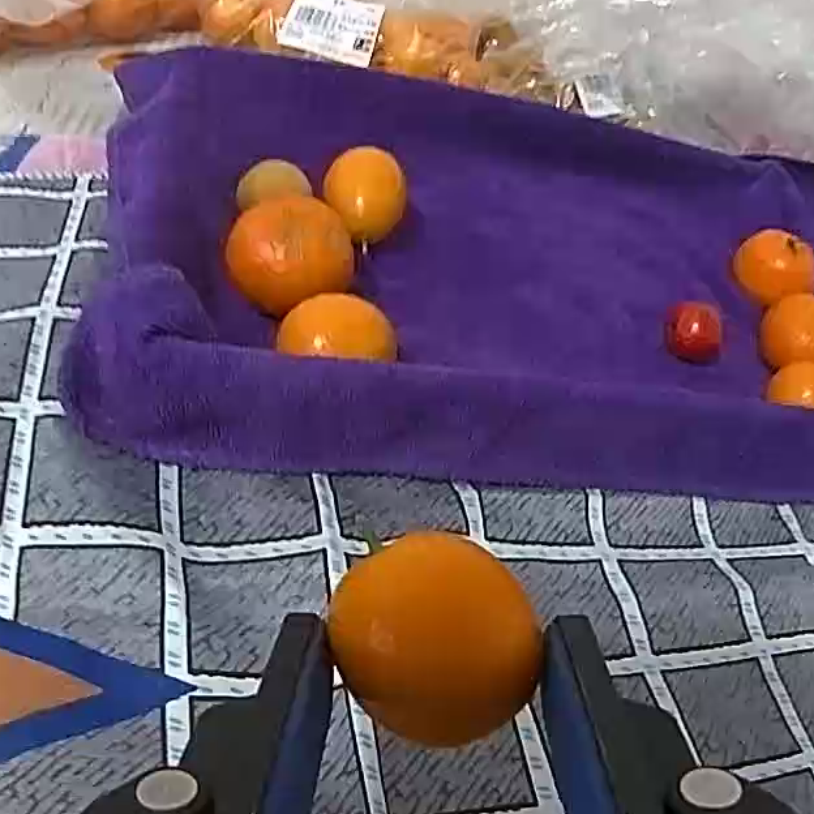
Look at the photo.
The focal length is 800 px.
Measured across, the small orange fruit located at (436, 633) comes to 3.0 cm.
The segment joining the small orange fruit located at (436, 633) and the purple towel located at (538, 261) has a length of 24.3 cm.
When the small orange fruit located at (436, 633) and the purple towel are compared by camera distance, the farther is the purple towel.
